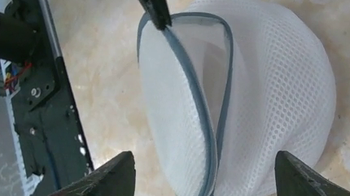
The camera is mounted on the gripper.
State whether the bag located at (260, 99) appears left or right of the gripper.
right
Say the depth of the bag located at (260, 99). Give it in millimeters.
approximately 256 mm
